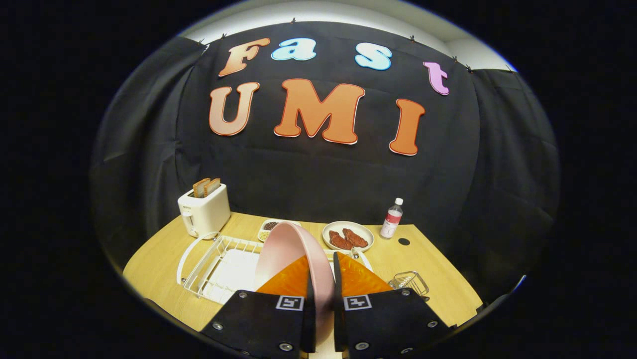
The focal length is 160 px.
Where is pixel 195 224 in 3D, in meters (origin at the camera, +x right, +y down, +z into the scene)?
(-0.399, 0.139, 0.386)

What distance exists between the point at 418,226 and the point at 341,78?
0.912m

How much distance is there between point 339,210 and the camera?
728 millimetres

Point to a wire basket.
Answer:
(408, 282)

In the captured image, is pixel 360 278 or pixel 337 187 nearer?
pixel 360 278

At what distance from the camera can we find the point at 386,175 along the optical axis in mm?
674

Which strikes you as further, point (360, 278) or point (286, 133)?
point (286, 133)

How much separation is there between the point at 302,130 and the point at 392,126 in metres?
0.381

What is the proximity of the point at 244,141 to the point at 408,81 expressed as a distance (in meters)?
0.826

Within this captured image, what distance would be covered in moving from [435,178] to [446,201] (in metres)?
0.189

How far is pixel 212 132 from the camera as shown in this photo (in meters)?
0.620

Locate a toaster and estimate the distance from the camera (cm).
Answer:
[205,212], 39.9 cm

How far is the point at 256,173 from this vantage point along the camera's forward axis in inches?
26.90

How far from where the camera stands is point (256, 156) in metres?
0.659

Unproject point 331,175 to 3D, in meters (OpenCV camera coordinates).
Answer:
(0.040, -0.049, 0.679)

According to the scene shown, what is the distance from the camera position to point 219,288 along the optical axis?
244 millimetres

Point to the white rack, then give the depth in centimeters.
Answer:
(211,267), 30.5 centimeters

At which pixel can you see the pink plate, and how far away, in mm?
(288, 254), 195 mm

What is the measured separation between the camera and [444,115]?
0.567 metres

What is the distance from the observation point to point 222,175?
69.3cm

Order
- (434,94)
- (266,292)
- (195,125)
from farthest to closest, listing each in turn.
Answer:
(195,125), (434,94), (266,292)
